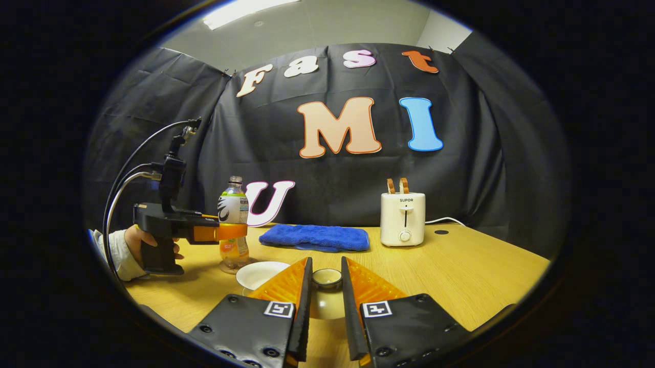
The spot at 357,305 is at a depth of 7.0 cm.
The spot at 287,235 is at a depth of 49.6 cm.
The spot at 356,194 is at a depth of 74.7 cm.
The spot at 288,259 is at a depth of 37.0 cm.
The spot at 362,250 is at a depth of 41.3 cm.
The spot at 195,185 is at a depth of 96.5 cm.
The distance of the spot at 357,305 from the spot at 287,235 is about 46.2 cm.
